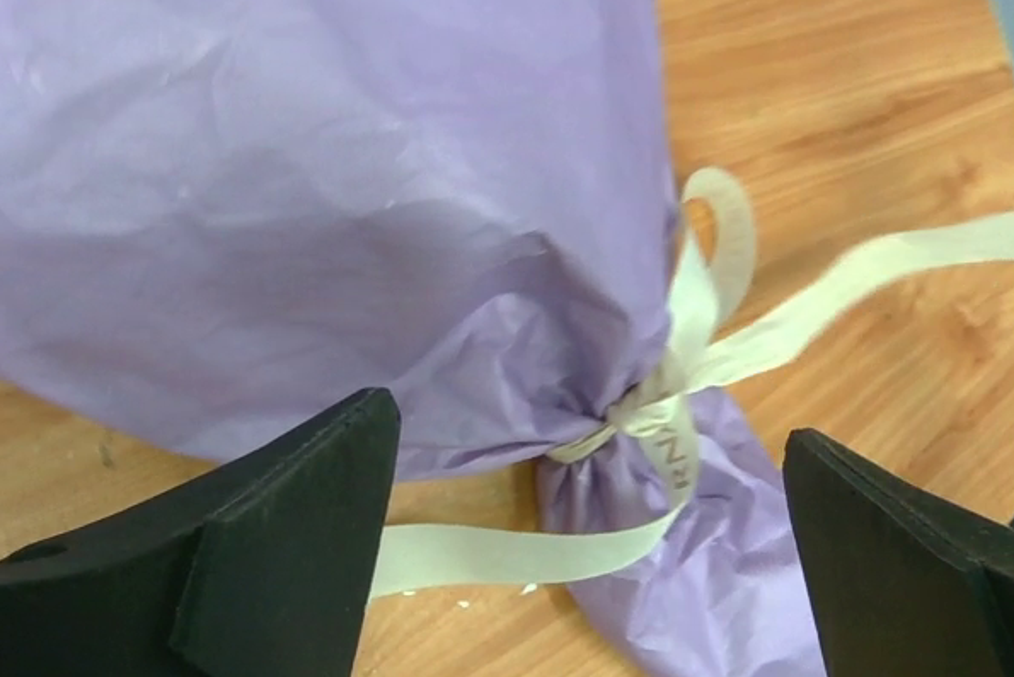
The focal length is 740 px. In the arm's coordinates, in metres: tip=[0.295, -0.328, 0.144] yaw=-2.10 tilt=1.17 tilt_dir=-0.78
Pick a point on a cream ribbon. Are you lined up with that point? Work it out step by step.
Cream ribbon: pixel (433, 553)
Going straight down, the gripper lands at: (427, 464)
Offset right in the image ~ 0.011 m
Offset up in the image ~ -0.028 m
Image right, in the arm's axes = (cos(yaw), sin(yaw)) = (cos(-2.10), sin(-2.10)) = (-0.505, -0.863)
Image up, in the arm's axes = (-sin(yaw), cos(yaw)) = (0.863, -0.505)
Move = offset right * image right + offset up * image up = 0.011 * (-0.505, -0.863) + (-0.028) * (0.863, -0.505) = (-0.030, 0.005) m
Goal = tip + move = (0.295, -0.328) + (-0.030, 0.005) = (0.265, -0.323) m
Length of the move = sqrt((-0.030)**2 + 0.005**2) = 0.030 m
Lined up (within 0.02 m)? 0.030 >= 0.02, so no
